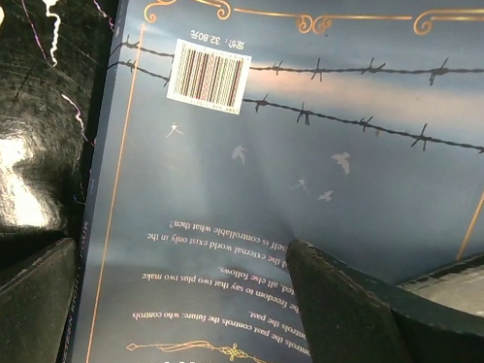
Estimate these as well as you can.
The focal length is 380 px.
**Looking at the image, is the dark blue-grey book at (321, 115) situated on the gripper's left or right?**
The dark blue-grey book at (321, 115)? right.

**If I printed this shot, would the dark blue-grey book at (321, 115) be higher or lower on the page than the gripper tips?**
The dark blue-grey book at (321, 115) is higher in the shot.

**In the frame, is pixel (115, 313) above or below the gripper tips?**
In the frame, pixel (115, 313) is below the gripper tips.

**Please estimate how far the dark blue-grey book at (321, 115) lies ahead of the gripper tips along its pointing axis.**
4 cm ahead.

